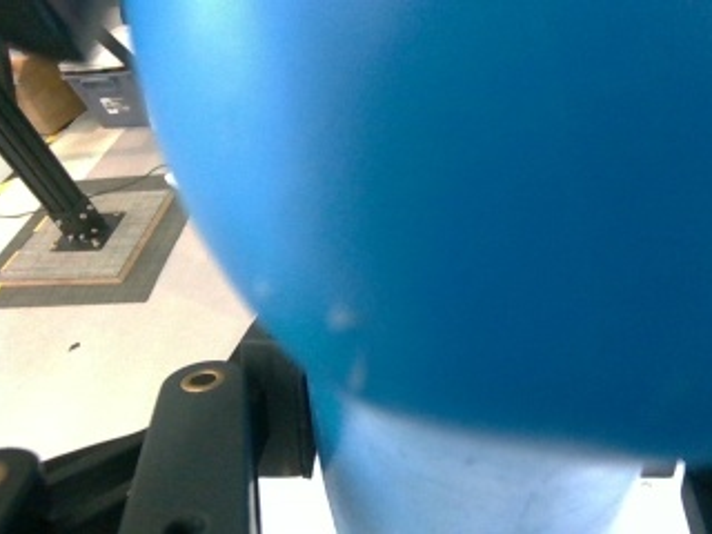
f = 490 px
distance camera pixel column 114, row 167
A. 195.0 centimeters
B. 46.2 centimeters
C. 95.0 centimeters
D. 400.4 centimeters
A
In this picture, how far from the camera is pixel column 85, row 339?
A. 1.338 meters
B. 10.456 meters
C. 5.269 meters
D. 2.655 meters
A
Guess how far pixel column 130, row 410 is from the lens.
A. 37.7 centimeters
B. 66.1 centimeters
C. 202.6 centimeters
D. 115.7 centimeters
D
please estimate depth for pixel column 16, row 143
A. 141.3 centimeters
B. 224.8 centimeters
A
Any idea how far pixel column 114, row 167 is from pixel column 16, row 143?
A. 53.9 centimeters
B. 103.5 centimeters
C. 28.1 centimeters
A
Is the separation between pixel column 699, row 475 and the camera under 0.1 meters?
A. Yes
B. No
A
